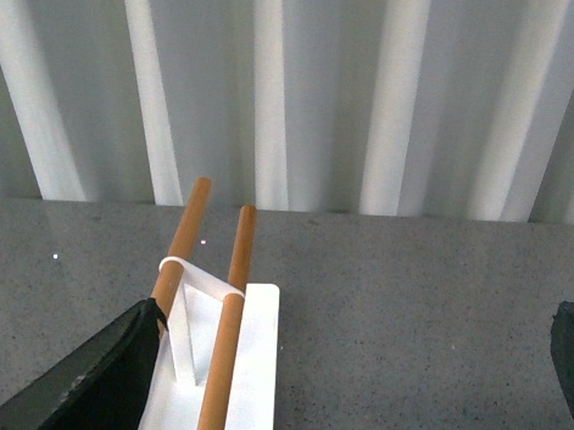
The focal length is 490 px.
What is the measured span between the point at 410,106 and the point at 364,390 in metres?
0.333

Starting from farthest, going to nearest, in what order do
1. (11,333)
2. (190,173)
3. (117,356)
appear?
(190,173) → (11,333) → (117,356)

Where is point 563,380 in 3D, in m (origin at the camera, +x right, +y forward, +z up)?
(0.055, 0.093, -0.033)

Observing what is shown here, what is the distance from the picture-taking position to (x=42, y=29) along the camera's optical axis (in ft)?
1.828

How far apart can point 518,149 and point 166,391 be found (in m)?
0.488

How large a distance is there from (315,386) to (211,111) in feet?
1.206

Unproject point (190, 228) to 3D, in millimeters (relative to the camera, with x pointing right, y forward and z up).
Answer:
(-71, 364, -10)

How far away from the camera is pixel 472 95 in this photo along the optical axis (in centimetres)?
60.4

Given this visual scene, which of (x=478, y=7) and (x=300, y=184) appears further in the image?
(x=300, y=184)

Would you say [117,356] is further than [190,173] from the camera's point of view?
No

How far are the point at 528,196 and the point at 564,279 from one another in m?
0.136

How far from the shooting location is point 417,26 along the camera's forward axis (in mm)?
524

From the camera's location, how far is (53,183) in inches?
26.57

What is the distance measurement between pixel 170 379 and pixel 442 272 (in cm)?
32.6

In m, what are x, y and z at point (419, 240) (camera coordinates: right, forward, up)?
(0.172, 0.623, -0.033)

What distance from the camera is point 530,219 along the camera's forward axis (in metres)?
0.689

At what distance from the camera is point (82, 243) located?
0.599m

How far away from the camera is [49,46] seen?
22.40 inches

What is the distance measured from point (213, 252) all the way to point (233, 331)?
28.3cm

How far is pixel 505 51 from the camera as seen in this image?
0.562 metres

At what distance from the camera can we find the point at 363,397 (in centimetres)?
40.8

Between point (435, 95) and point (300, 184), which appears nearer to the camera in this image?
point (435, 95)

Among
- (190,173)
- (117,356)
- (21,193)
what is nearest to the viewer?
(117,356)
